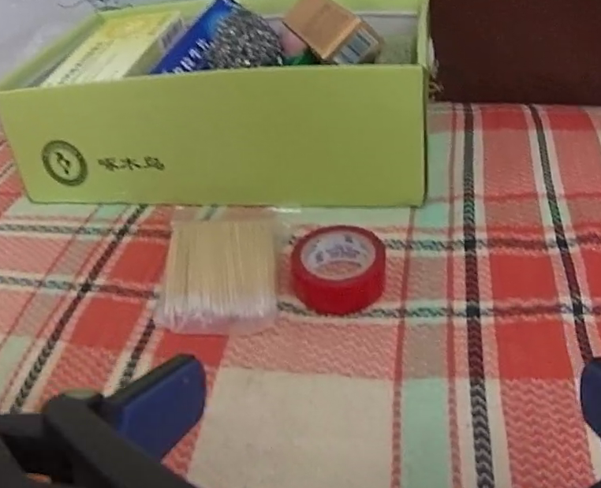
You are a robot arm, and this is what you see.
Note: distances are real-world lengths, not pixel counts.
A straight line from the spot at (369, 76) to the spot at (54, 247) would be twenty-two centimetres long.
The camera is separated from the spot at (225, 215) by thirty-five centimetres.
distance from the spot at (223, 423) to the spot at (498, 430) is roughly eleven centimetres
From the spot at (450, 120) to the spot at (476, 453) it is twenty-seven centimetres.
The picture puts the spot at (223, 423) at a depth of twenty-three centimetres.
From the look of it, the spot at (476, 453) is twenty-one centimetres from the camera.
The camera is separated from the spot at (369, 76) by twenty-nine centimetres.
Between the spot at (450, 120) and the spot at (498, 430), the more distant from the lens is the spot at (450, 120).
